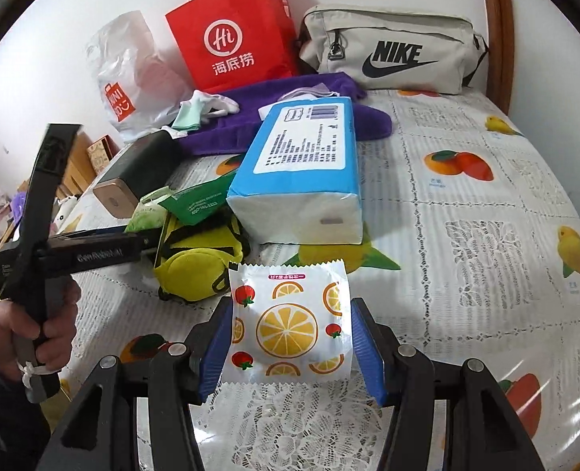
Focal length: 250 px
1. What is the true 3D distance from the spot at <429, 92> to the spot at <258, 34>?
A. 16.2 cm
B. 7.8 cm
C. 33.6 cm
C
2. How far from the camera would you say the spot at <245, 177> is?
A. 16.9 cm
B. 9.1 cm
A
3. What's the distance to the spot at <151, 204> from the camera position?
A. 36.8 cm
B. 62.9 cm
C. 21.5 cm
C
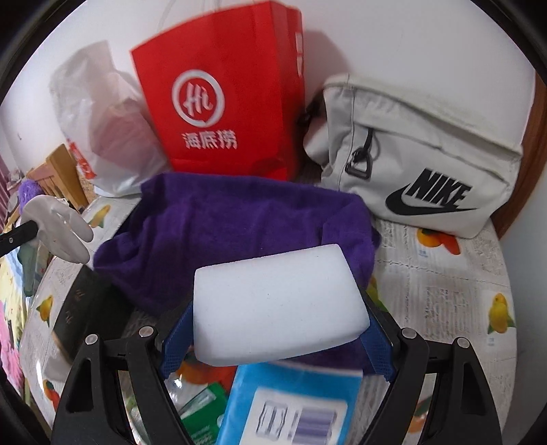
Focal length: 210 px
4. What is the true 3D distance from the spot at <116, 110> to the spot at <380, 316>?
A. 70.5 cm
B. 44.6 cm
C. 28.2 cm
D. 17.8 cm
B
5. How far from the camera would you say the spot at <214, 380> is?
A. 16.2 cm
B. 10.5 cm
A
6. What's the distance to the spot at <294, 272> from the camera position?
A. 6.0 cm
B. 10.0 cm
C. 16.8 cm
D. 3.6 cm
B
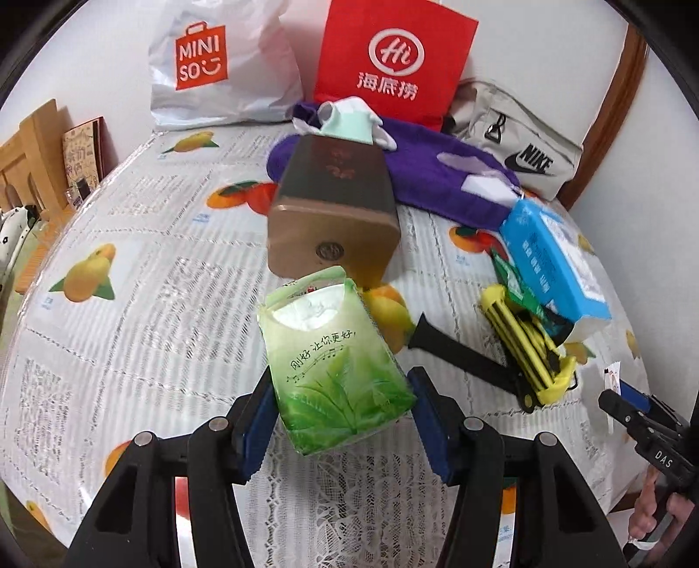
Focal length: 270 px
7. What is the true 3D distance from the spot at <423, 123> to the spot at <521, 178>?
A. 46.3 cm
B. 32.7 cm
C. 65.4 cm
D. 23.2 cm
D
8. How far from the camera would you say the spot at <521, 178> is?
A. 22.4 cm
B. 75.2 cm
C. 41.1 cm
C
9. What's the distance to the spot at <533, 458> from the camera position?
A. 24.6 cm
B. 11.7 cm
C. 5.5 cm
C
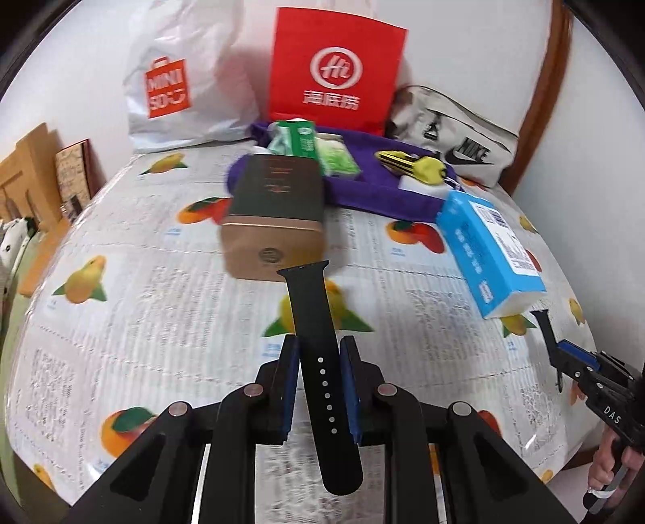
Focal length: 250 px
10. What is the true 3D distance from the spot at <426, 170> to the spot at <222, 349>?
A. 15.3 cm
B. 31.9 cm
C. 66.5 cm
B
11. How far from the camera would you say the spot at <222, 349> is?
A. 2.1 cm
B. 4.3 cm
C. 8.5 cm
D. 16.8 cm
D
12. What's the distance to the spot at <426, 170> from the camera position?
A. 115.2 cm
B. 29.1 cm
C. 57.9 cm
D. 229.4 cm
B
